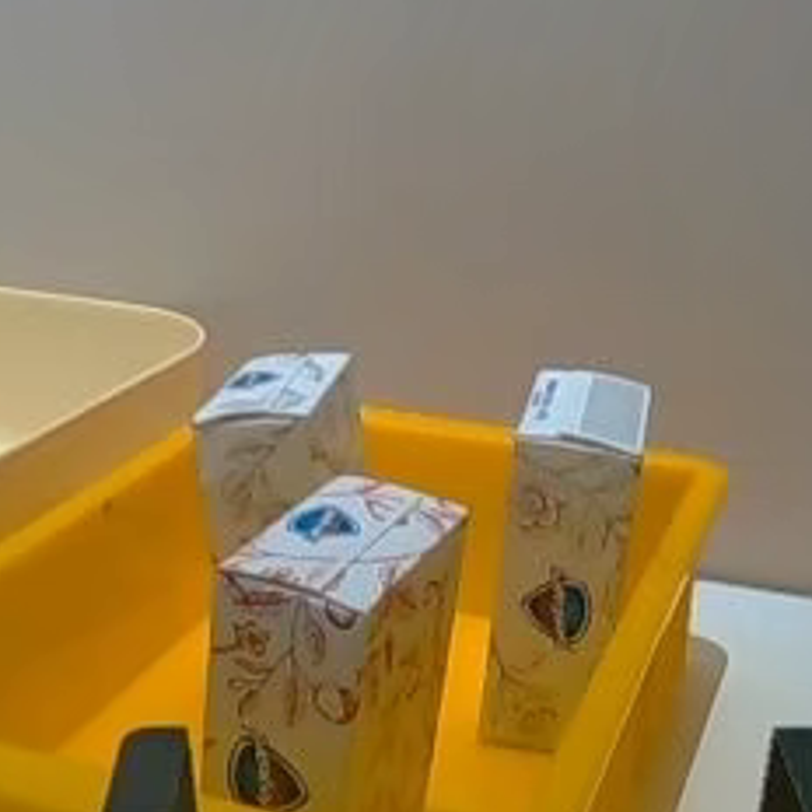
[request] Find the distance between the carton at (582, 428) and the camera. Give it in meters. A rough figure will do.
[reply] 0.37 m
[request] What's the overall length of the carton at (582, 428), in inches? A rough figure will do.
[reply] 4 in
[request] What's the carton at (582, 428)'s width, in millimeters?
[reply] 32 mm
